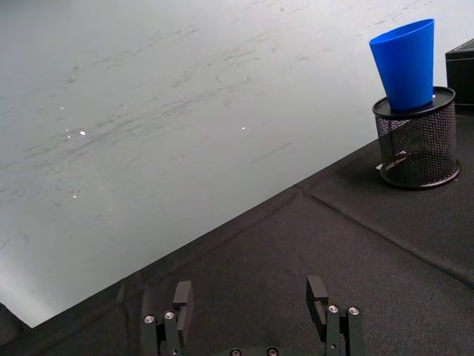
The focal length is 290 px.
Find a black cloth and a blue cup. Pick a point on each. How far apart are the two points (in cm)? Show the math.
Black cloth: at (387, 248), depth ≈ 29.4 cm
Blue cup: at (402, 51), depth ≈ 29.8 cm
Difference across the image ≈ 20.3 cm
Depth difference = 29.8 − 29.4 = 0.4 cm
Total distance = √(difference across the image² + depth difference²) = √(20.3² + 0.4²) = 20.3 cm
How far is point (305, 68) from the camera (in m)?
0.705
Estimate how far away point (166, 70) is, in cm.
61.4
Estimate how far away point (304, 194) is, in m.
0.437
